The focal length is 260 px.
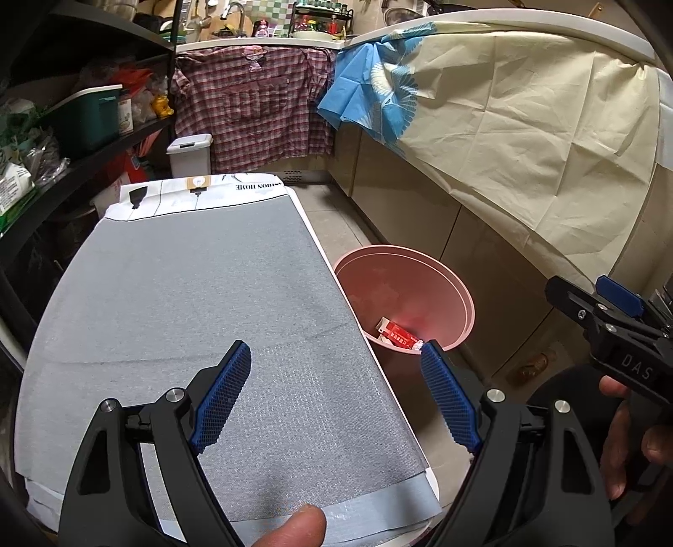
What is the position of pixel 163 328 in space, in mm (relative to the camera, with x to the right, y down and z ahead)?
(-201, 63, 247)

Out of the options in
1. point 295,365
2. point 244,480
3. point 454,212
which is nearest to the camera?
point 244,480

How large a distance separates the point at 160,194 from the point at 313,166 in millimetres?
1001

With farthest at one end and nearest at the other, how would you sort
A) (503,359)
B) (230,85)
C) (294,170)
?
(294,170) → (230,85) → (503,359)

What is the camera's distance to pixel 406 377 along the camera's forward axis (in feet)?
1.248

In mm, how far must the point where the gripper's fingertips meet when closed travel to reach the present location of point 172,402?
86

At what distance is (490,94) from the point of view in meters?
0.327

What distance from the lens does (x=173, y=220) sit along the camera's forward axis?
422 millimetres

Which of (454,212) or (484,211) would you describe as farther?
(454,212)

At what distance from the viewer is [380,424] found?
199mm

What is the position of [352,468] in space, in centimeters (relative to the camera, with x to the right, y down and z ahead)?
(1.3, 15.9, 16.8)

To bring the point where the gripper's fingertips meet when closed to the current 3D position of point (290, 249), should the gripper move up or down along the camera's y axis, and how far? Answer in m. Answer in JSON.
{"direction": "up", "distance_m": 0.070}

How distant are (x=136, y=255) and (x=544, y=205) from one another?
2.076 ft

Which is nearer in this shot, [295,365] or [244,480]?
[244,480]

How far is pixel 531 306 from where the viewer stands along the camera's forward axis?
36.4cm

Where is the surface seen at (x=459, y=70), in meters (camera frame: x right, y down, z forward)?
(0.246, -0.407, 0.355)

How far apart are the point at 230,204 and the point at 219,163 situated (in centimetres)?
82.1

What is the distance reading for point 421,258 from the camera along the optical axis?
49.4 centimetres

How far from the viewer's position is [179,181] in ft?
1.629

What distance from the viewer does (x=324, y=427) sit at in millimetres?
195

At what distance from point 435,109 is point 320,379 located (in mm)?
568

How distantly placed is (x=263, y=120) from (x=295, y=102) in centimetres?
17.8

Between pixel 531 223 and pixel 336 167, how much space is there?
1063 mm

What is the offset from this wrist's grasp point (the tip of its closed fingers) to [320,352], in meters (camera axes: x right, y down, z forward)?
(-0.017, 0.044, 0.123)

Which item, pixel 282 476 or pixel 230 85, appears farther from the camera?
pixel 230 85

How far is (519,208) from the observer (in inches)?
12.35

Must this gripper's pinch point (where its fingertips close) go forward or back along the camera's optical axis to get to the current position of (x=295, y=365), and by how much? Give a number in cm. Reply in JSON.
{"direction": "forward", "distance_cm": 11.2}
